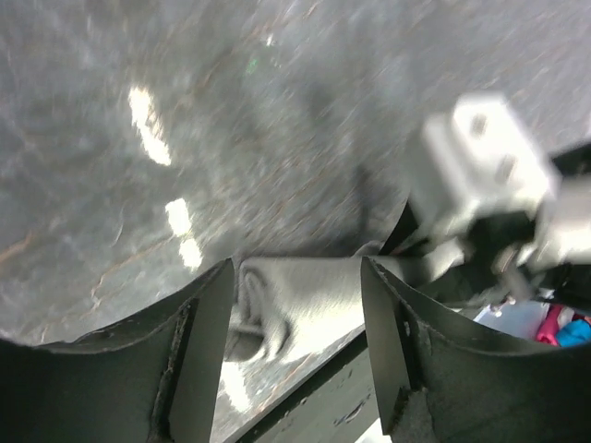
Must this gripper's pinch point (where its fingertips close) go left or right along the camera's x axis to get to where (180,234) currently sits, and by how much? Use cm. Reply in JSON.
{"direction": "left", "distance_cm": 5.9}

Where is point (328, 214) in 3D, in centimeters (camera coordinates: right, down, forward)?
(1.9, -0.6, 24.7)

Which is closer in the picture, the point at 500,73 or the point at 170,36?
the point at 170,36

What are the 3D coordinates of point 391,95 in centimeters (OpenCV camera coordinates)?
(6.4, -8.9, 25.2)

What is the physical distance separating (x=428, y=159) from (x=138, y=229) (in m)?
0.130

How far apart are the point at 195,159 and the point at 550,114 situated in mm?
489

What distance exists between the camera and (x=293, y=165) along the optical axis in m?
0.215

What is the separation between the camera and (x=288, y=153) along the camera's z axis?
0.209 meters

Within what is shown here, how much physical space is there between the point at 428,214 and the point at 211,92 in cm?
11.2

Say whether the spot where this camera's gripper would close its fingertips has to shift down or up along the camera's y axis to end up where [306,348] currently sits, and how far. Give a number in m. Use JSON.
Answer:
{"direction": "down", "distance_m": 0.057}

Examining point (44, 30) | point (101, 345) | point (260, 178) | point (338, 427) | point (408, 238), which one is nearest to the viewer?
point (101, 345)

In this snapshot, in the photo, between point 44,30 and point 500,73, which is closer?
point 44,30

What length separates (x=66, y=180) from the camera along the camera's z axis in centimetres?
14.2

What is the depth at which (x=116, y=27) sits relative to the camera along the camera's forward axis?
0.137 m

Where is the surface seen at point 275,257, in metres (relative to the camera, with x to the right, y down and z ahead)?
(-0.016, 0.021, 0.228)

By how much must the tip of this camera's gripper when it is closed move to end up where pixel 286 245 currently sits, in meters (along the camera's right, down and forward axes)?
(-0.007, -0.004, 0.082)

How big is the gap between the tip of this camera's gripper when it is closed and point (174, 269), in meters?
0.072

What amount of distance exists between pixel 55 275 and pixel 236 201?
0.292ft

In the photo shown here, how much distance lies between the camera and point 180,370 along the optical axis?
8.3cm

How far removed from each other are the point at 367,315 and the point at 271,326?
0.090 metres

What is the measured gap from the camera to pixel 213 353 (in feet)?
0.373

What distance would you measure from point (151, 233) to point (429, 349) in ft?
0.463

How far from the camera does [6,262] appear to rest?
138 mm

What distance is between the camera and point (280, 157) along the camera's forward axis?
20.7cm

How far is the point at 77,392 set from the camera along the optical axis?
5.1 centimetres

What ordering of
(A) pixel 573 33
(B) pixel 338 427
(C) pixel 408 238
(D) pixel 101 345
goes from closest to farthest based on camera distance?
1. (D) pixel 101 345
2. (C) pixel 408 238
3. (B) pixel 338 427
4. (A) pixel 573 33

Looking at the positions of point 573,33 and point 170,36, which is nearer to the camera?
point 170,36
